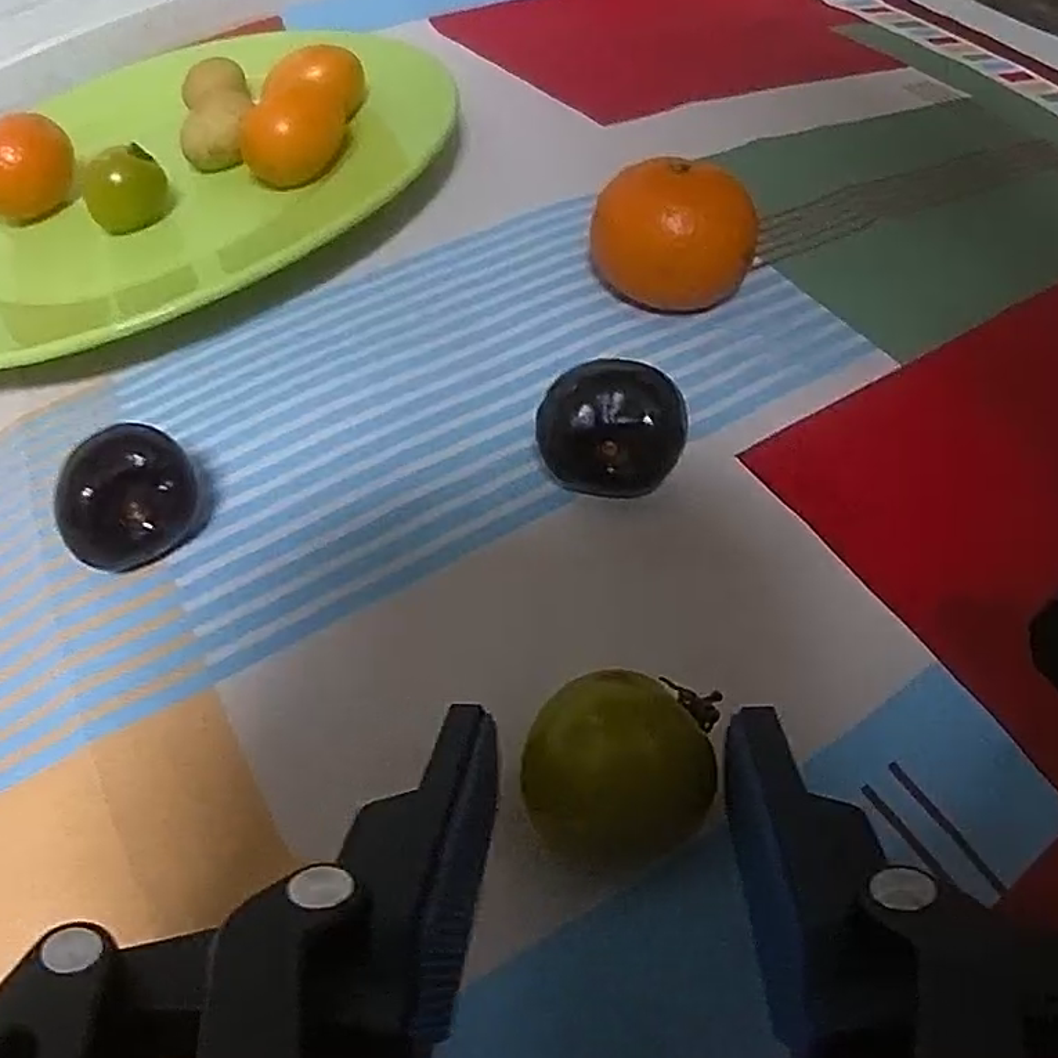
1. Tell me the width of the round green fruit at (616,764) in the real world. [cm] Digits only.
3
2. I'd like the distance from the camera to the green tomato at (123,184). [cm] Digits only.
21
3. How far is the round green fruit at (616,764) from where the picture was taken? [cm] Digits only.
11
